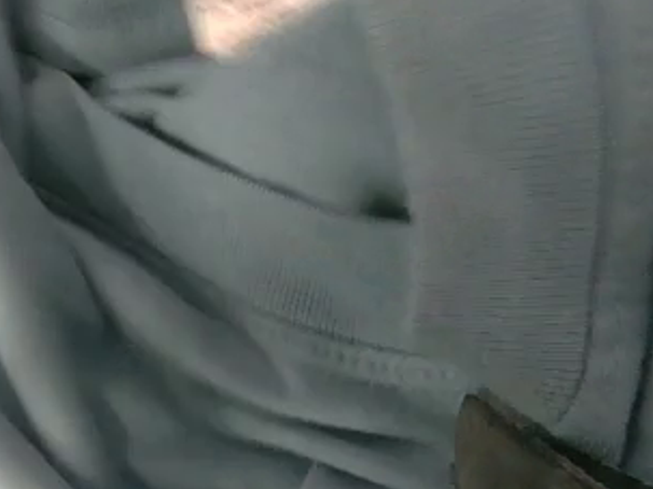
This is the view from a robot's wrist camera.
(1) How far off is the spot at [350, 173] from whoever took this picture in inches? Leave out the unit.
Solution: 6.1
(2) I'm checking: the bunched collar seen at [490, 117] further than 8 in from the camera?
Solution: No
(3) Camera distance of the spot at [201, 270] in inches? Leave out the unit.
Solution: 6.5
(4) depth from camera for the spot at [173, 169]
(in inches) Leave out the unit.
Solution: 6.5
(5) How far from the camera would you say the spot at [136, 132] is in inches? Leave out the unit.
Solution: 6.6
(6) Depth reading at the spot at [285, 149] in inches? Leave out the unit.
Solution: 6.2
